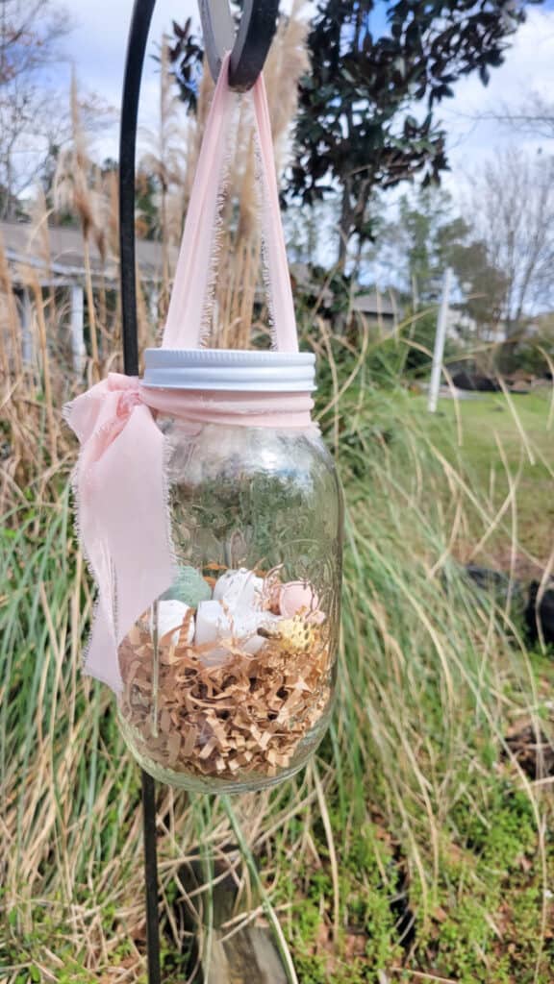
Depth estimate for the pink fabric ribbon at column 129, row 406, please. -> 0.398 m
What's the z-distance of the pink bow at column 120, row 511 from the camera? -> 0.382 m
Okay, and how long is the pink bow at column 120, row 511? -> 0.129 m
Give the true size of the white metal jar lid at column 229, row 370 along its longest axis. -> 0.067 m
